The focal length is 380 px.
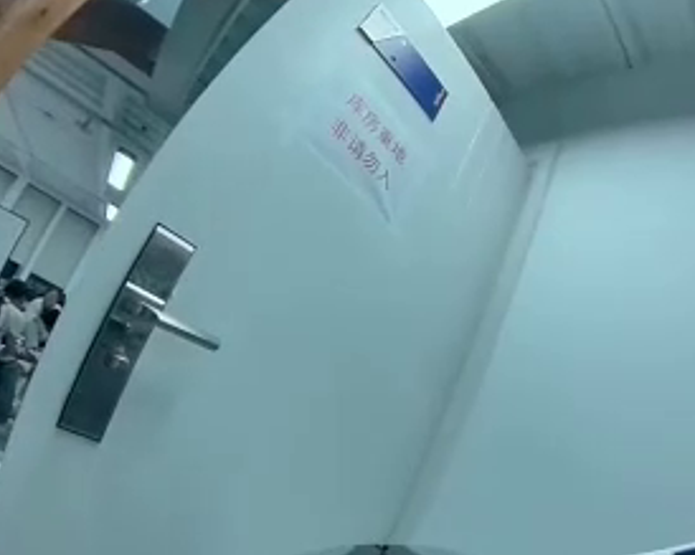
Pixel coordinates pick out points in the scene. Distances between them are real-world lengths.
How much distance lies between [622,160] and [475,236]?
58.0cm

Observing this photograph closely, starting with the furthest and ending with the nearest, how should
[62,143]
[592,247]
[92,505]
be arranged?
[62,143] > [592,247] > [92,505]

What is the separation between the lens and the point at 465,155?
41.34 inches

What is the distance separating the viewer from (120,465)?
1.728 ft

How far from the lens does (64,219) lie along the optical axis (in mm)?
4201

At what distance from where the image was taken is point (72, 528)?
465 mm

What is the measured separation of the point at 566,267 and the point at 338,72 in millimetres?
790

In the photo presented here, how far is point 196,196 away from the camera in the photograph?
620 millimetres

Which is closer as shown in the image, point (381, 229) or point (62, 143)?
point (381, 229)

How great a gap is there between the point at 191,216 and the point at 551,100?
59.67 inches

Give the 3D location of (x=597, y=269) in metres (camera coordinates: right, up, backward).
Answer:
(0.688, 0.044, -0.949)

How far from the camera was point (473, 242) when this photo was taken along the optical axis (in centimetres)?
107.3

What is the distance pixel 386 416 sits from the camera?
876 mm

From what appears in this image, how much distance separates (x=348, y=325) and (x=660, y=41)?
1622 millimetres

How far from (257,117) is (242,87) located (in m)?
0.060

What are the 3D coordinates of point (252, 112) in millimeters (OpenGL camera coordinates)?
(-170, 299, -677)

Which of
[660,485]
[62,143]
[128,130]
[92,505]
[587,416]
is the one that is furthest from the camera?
[62,143]

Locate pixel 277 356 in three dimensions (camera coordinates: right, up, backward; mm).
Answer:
(-133, -146, -707)

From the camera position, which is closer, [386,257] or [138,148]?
[386,257]

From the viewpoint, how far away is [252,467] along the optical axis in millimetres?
666

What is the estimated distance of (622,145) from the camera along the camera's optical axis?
1.103 meters

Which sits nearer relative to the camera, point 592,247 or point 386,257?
point 386,257

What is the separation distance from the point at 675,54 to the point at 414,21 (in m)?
1.128
